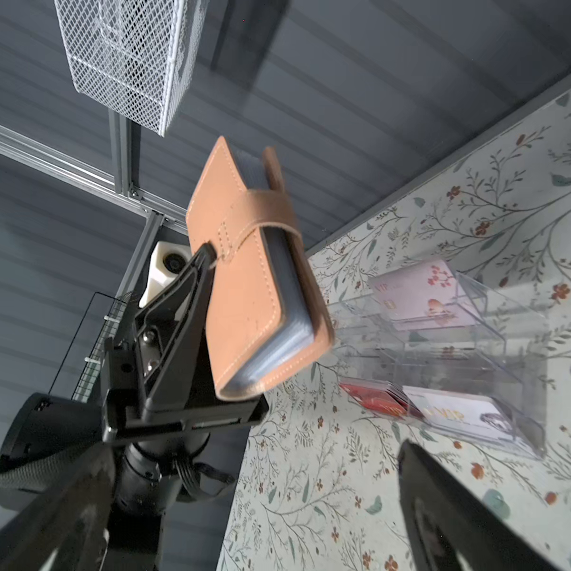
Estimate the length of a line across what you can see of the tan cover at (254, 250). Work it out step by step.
Real span ≈ 10.2 cm
Edge pixels: (237, 152), (278, 383)
Span in the image = √((278 − 237)² + (383 − 152)²) = 235 px
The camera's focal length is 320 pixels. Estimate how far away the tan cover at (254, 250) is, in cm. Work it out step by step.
Depth = focal length × real span / span in the image = 320 × 10.2 / 235 = 13.9 cm
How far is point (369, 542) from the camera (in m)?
0.343
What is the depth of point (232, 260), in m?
0.143
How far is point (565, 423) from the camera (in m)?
0.227
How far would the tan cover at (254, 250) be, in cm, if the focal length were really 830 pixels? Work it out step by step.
Depth = focal length × real span / span in the image = 830 × 10.2 / 235 = 36.0 cm
